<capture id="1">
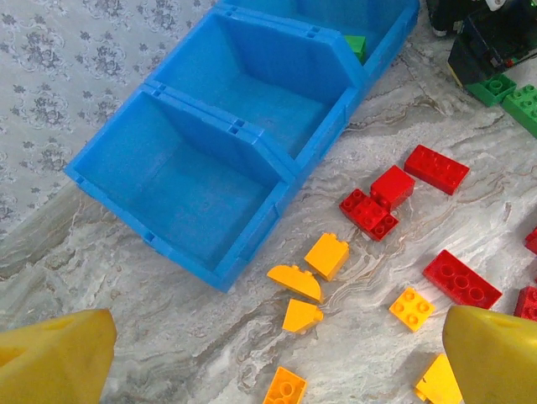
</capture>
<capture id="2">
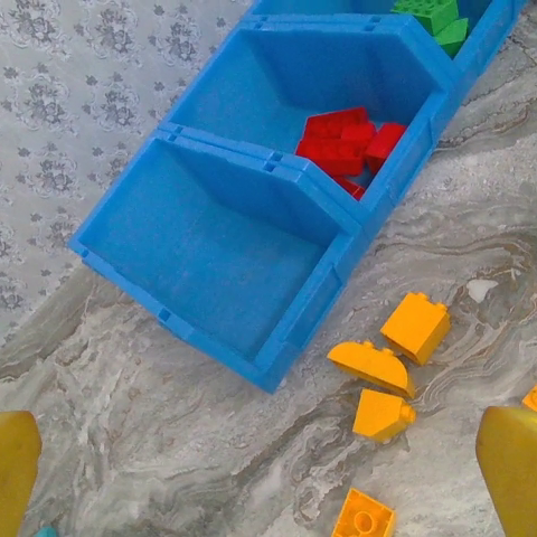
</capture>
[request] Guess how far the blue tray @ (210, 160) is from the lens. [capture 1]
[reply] Its depth is about 19.3 in.
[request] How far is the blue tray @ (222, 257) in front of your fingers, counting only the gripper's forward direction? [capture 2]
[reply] Roughly 14.5 in.
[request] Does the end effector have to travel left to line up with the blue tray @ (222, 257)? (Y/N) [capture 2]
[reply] Y
